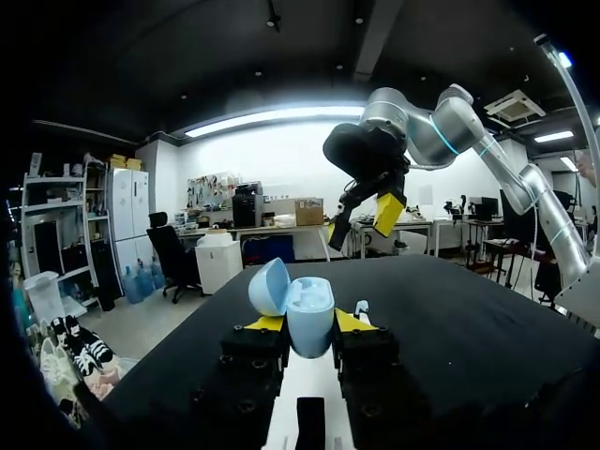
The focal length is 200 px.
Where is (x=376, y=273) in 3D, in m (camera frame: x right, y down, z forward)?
(0.175, 0.104, 0.528)

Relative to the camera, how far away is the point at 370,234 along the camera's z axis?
296.8 centimetres

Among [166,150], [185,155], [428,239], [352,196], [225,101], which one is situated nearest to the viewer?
[352,196]

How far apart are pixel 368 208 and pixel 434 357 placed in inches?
116.95

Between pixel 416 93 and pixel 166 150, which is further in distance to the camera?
pixel 166 150

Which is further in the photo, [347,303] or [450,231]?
[450,231]

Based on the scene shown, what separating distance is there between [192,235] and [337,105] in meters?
2.92

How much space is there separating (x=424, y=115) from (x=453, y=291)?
0.37 m

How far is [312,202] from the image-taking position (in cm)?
246.7

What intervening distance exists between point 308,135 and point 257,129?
924mm

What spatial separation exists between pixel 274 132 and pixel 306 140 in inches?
22.67

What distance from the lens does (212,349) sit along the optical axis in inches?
8.93

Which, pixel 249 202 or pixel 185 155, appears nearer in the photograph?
pixel 249 202

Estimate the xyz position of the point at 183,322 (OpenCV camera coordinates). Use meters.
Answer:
(-0.246, 0.164, 0.287)

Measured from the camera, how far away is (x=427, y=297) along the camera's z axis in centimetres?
34.4

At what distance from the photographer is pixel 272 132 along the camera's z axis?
2999 mm

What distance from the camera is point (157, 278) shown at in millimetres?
2199

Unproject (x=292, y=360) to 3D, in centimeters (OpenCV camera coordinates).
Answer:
(-2.5, 15.1, 20.5)

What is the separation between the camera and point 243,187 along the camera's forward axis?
107.57 inches

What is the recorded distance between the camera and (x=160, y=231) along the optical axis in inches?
66.33

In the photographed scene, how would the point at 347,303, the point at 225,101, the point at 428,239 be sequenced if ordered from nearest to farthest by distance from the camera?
the point at 347,303, the point at 428,239, the point at 225,101

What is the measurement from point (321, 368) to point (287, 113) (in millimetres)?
3098

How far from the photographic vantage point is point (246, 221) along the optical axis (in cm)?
269.0
